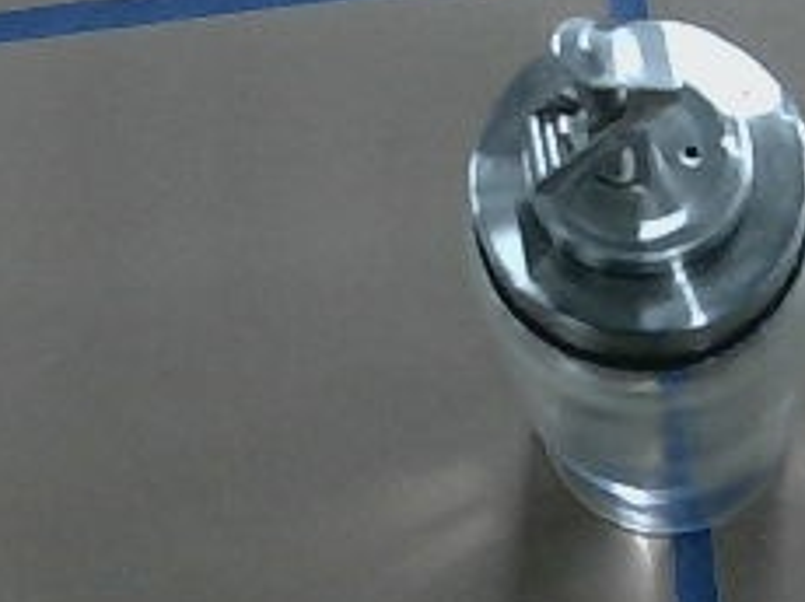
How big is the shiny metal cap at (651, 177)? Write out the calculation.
Actual size ≈ 5.3 cm
Edge pixels: (566, 348), (721, 39)
Size in pixels = √((721 - 566)² + (348 - 39)²) = 346 px
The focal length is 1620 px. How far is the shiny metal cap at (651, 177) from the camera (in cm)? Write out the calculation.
Distance from the camera = focal length · actual size / size in pixels = 1620 · 5.3 / 346 = 24.8 cm
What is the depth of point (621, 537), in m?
0.386
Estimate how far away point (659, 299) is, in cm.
23.5
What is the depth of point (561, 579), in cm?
38.6
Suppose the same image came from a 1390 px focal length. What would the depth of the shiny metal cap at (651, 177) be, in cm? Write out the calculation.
Distance from the camera = focal length · actual size / size in pixels = 1390 · 5.3 / 346 = 21.3 cm
